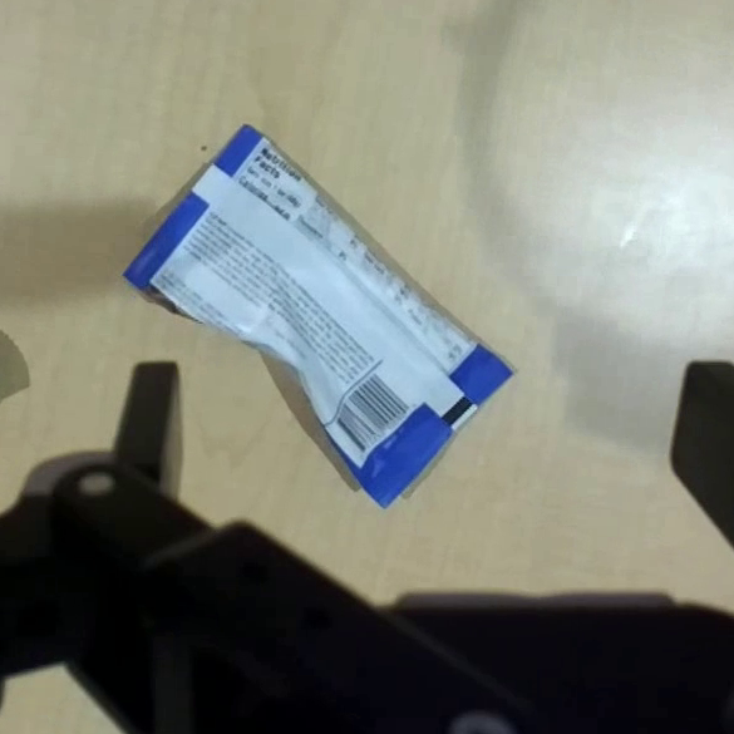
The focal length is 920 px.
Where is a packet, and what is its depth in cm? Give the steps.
Pixel: (319, 313)
Opposite edges: (179, 193), (449, 438)
Span in the image = √((449 − 179)² + (438 − 193)²) = 365 px
Real span ≈ 13.8 cm
Depth = focal length × real span ÷ span in the image = 920 × 13.8 ÷ 365 = 34.8 cm
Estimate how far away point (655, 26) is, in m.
0.338
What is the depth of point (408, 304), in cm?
33.9
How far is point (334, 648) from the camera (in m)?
0.081
